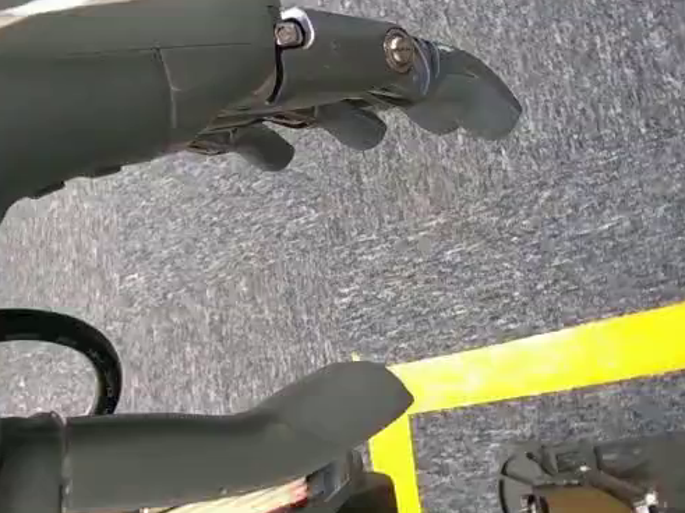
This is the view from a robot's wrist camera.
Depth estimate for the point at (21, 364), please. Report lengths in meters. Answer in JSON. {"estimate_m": 1.24}
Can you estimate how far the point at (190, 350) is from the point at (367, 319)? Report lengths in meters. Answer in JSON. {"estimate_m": 0.33}
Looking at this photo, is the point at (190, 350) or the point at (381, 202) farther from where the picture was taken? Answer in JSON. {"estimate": "point at (190, 350)"}
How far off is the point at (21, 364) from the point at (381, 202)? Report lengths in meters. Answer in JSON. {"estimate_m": 0.91}
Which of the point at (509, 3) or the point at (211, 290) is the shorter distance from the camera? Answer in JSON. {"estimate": "point at (509, 3)"}
